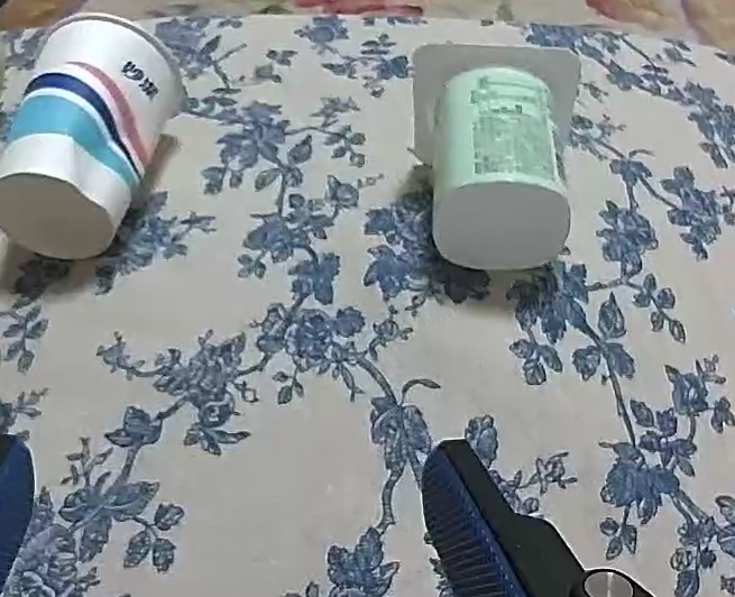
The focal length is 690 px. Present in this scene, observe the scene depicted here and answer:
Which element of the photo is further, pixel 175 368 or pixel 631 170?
pixel 631 170

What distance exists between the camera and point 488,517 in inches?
3.56

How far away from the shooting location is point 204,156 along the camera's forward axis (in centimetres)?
29.5

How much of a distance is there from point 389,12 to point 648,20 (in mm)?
404

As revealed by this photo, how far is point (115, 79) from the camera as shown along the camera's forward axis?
9.64 inches

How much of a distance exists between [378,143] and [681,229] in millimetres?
134

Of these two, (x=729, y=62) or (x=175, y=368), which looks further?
(x=729, y=62)

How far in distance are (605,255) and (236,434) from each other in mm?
147

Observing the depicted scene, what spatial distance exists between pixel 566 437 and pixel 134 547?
129 millimetres

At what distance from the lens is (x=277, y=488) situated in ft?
0.627

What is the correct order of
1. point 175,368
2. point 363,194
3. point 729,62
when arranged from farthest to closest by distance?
point 729,62 → point 363,194 → point 175,368

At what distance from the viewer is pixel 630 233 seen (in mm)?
255

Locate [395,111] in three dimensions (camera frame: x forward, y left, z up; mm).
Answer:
(312, -15, 85)

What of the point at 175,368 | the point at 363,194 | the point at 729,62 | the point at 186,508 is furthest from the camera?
the point at 729,62

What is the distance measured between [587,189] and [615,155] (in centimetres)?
2.9

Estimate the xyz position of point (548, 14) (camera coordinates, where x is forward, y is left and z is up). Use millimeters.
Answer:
(958, -287, 417)

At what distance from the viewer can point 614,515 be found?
0.182 metres

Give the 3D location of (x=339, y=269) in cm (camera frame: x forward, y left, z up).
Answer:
(24.5, 1.0, 1.0)

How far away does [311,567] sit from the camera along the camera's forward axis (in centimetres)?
17.5

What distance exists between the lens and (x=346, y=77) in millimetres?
334

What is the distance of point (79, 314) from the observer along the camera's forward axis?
9.28 inches

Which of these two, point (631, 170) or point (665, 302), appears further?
point (631, 170)

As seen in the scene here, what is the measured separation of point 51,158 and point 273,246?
8.8cm
